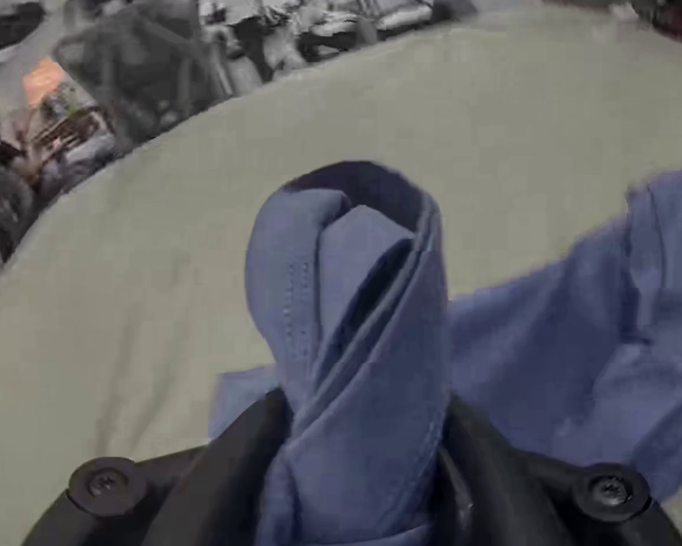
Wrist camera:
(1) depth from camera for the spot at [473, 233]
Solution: 22.6 cm.
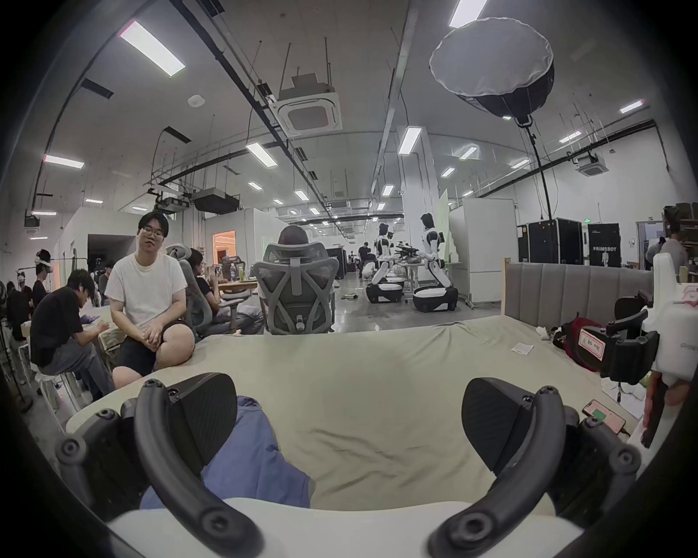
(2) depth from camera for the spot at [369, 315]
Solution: 317.6 cm.
